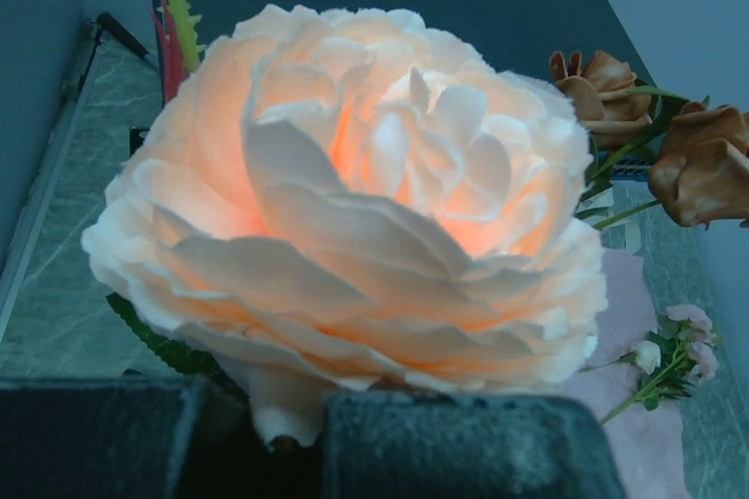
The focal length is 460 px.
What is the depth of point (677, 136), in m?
0.176
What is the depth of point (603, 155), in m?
0.224
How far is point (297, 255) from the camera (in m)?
0.070
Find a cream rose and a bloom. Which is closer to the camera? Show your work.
Cream rose: pixel (338, 235), depth ≈ 7.0 cm
Bloom: pixel (722, 167), depth ≈ 15.9 cm
Comparison: 7.0 < 15.9
Closer to the camera: cream rose
